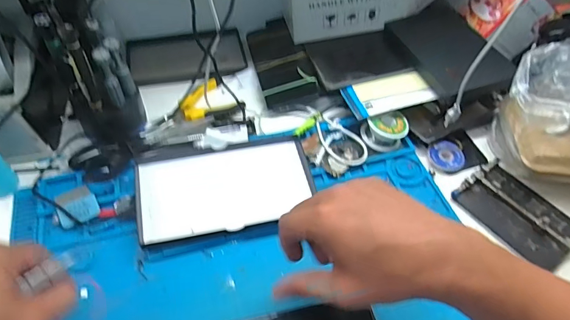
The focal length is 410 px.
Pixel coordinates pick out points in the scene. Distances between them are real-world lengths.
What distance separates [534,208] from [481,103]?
0.170 meters

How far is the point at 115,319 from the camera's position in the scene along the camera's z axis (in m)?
0.381

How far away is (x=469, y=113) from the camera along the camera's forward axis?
1.962 feet

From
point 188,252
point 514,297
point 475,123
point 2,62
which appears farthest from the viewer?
point 475,123

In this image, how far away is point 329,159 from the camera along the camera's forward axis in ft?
1.668

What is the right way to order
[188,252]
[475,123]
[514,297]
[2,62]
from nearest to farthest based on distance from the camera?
1. [514,297]
2. [188,252]
3. [2,62]
4. [475,123]

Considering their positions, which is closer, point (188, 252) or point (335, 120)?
point (188, 252)

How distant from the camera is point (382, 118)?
0.533m

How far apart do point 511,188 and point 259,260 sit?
12.72 inches

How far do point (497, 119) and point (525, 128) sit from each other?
0.052 metres

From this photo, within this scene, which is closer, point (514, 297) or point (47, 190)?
point (514, 297)

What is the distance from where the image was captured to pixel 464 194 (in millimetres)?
490

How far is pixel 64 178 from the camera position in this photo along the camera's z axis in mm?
471

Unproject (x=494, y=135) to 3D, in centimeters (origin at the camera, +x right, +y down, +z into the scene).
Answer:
(27.3, -3.2, 53.4)

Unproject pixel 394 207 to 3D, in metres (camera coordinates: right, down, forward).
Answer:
(0.081, 0.035, 0.302)

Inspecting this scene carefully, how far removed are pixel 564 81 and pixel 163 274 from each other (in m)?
0.469

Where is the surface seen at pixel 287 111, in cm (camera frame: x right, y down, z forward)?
(0.3, -6.6, 55.7)

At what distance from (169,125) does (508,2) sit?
517mm

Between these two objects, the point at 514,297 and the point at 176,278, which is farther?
the point at 176,278

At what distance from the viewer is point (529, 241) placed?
0.457 m

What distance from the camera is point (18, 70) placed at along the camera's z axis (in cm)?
49.4

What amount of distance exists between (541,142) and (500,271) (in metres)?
0.276

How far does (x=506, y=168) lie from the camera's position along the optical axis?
523 mm
